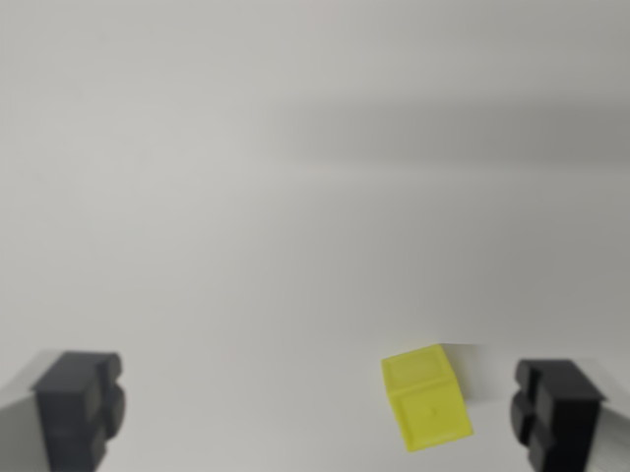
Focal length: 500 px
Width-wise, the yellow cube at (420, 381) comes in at 5.3 cm.
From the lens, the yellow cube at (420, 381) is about 38.5 cm away.
